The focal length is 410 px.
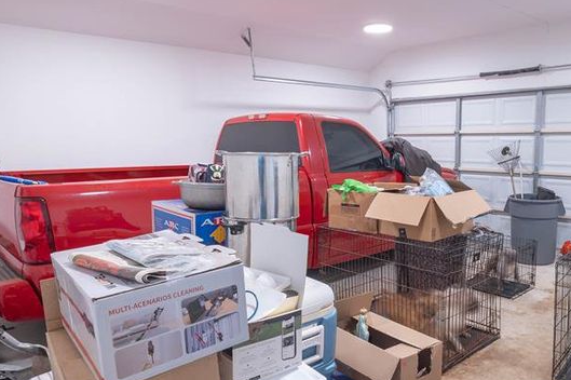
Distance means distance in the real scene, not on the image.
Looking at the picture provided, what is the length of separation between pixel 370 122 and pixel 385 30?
194cm

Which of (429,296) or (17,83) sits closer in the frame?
(429,296)

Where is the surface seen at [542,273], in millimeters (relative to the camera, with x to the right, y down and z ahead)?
(2760, 902, 3945)

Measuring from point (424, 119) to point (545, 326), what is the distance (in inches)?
146

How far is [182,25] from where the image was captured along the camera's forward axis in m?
4.54

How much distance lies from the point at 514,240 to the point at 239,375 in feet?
13.4

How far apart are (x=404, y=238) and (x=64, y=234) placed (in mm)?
1847

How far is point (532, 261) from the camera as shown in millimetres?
3877

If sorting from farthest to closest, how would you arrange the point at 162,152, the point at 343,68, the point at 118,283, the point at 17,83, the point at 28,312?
the point at 343,68 → the point at 162,152 → the point at 17,83 → the point at 28,312 → the point at 118,283

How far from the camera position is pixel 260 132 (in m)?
3.74

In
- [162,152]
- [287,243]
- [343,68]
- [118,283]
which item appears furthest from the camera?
[343,68]

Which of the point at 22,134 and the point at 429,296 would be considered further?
the point at 22,134

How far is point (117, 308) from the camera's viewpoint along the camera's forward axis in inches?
39.4

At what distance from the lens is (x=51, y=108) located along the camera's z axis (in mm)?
4262

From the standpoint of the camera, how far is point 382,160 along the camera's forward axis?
3.92 m

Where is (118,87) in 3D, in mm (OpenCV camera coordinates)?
(-1616, -1024, 4577)

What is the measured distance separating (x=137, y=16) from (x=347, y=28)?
2.14 metres

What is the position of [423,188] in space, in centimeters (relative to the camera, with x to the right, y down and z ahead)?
(89, -1, 249)

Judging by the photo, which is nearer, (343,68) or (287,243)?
(287,243)

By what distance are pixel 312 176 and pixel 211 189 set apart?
58.0 inches

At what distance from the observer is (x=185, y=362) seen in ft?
3.62

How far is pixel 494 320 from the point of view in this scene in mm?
2889

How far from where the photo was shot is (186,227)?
1.95m
